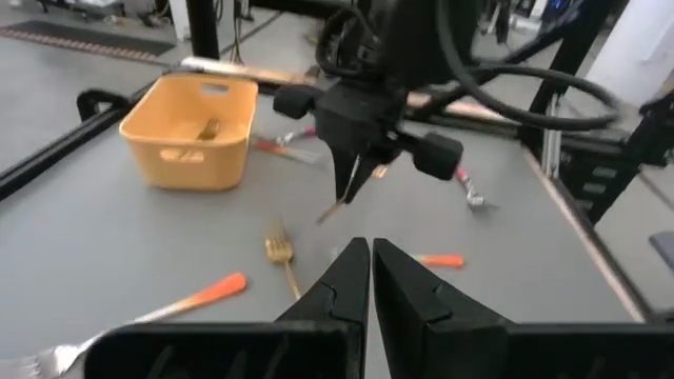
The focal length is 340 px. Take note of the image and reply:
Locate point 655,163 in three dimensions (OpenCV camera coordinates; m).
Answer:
(0.648, -0.059, 0.693)

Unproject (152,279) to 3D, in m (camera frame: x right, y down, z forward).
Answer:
(-0.180, 0.083, 0.325)

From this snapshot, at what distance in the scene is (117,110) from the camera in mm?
545

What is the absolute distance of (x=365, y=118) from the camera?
248mm

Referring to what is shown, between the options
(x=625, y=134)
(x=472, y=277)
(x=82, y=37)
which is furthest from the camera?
(x=82, y=37)

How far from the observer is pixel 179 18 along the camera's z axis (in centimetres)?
330.7

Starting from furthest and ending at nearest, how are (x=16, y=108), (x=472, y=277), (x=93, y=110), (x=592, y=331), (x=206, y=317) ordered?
(x=16, y=108)
(x=93, y=110)
(x=472, y=277)
(x=206, y=317)
(x=592, y=331)

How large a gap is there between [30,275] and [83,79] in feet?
9.60

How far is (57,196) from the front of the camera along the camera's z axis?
39.2 cm

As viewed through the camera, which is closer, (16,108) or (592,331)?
(592,331)

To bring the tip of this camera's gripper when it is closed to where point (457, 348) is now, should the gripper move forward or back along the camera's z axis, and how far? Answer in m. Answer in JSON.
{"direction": "back", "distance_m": 0.061}

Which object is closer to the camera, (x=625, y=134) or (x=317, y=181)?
(x=317, y=181)

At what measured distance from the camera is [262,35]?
381.8cm

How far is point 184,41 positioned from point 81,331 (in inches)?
151.75

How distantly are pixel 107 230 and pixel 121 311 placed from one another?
111 mm

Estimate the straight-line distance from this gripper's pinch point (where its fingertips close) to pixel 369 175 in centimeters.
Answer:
23.5

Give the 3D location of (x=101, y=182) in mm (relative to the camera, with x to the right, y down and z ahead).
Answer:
(-298, -13, 423)

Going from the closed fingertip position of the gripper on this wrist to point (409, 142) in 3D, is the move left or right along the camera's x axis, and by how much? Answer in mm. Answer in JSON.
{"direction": "right", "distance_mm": 51}

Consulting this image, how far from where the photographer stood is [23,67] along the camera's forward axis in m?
2.55

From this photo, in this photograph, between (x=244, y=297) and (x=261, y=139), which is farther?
(x=261, y=139)

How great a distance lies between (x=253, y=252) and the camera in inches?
14.55

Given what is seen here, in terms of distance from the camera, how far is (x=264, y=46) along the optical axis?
11.520 ft

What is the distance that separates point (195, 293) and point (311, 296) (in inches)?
11.60

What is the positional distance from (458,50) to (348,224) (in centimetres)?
25.2

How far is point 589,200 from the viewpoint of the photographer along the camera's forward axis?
0.73 m

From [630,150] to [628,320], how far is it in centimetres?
48.8

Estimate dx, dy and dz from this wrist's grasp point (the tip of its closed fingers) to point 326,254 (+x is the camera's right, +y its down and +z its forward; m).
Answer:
(-0.024, 0.050, 0.271)
